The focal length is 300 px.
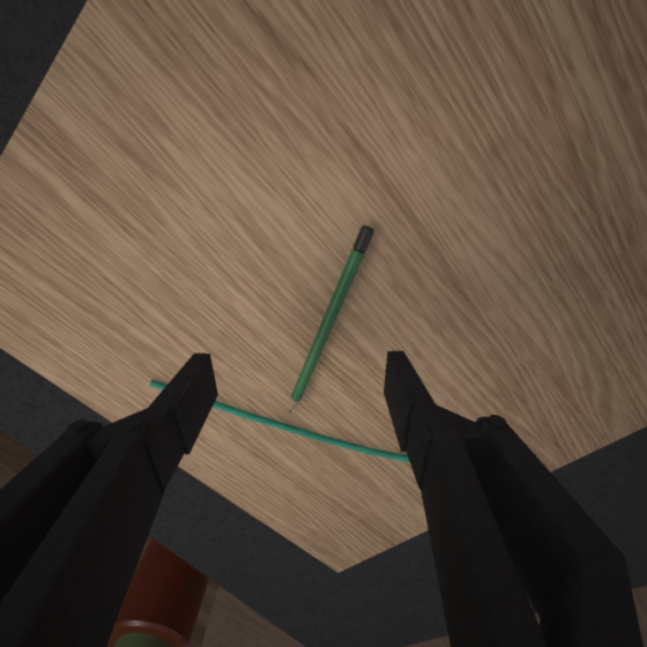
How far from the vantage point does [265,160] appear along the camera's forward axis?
0.144 meters

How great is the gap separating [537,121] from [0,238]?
0.909 feet

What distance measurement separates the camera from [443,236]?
0.515 ft

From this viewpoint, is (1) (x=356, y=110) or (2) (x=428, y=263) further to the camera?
(2) (x=428, y=263)

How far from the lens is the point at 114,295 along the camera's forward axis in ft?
0.574

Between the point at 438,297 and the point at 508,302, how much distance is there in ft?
0.133

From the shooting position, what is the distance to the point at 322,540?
26.8cm

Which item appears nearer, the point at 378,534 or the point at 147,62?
the point at 147,62

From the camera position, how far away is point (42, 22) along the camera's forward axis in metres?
0.125

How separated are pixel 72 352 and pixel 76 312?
31 mm

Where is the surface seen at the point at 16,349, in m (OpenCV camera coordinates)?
(-0.196, 0.017, 0.192)

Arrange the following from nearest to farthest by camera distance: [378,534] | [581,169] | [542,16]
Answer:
1. [542,16]
2. [581,169]
3. [378,534]

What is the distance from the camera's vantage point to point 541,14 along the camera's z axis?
4.75 inches

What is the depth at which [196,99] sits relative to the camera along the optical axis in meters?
0.135

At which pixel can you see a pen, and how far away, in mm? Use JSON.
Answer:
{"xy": [332, 312], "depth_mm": 168}

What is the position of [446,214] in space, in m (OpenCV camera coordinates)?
(0.063, -0.056, 0.152)

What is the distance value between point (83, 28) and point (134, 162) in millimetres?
50

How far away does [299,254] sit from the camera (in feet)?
0.534
